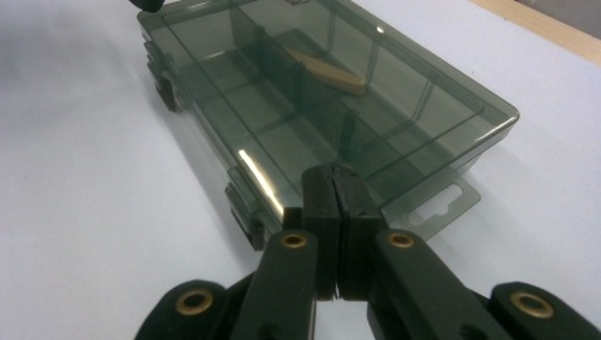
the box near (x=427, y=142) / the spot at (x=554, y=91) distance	0.13 m
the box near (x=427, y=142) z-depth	0.19 m
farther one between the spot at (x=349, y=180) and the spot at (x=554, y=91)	The spot at (x=554, y=91)
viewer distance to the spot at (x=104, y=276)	0.15 m
